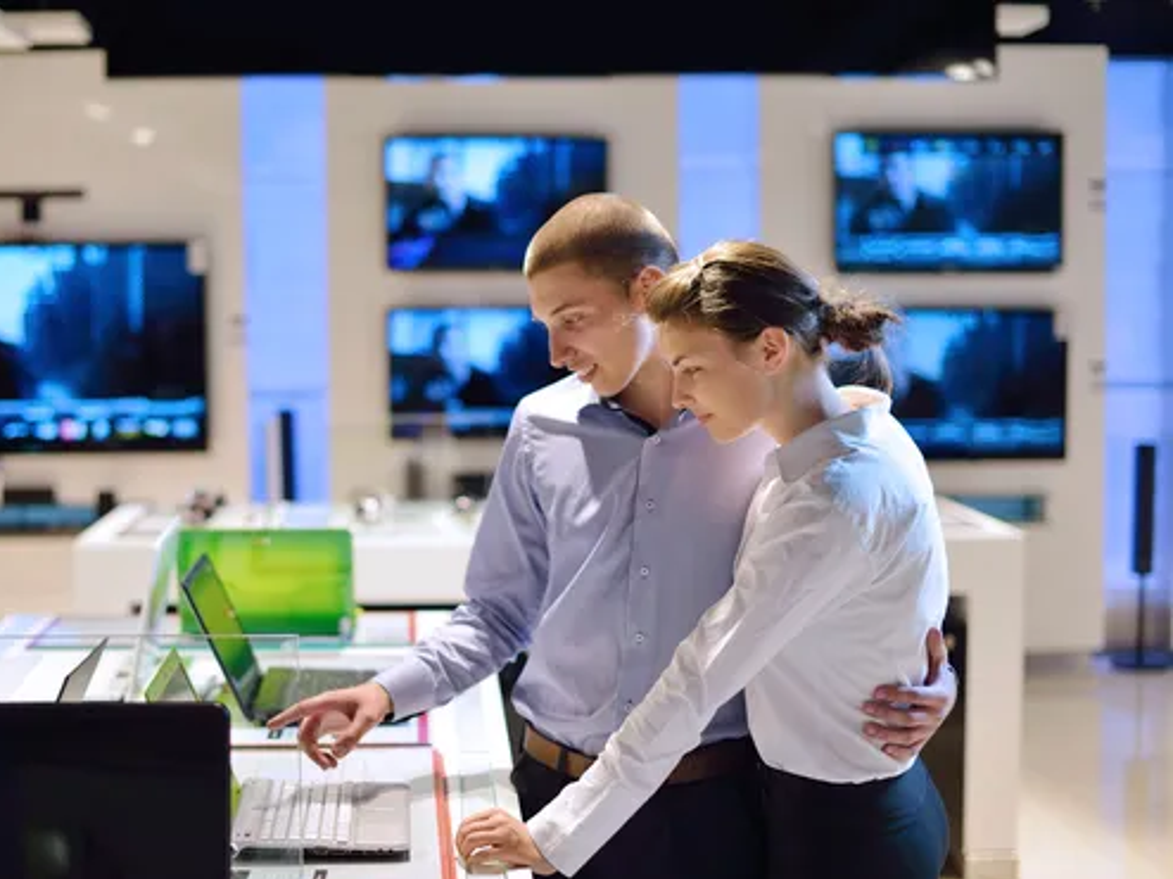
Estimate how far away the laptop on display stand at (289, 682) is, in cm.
259.2
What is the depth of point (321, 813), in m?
2.00
